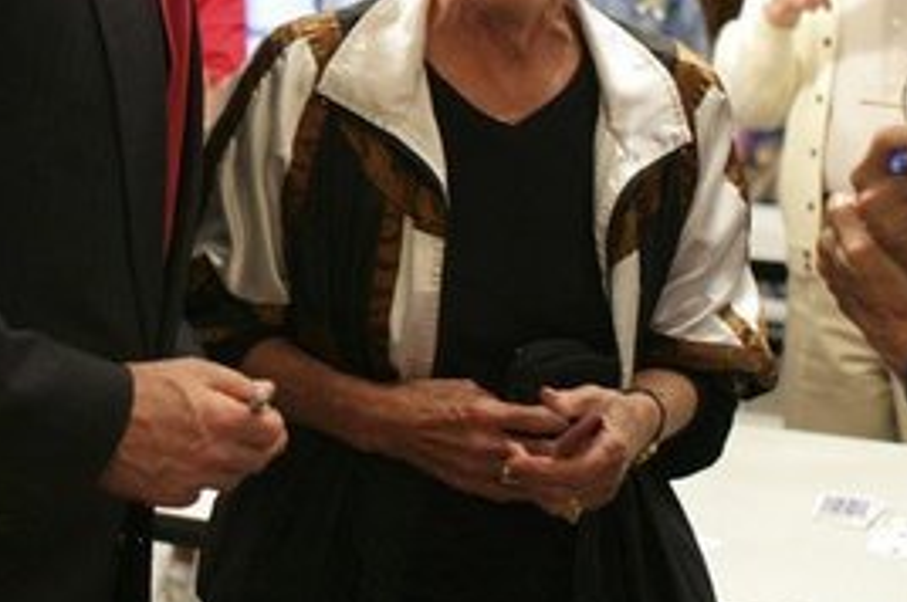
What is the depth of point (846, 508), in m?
2.373
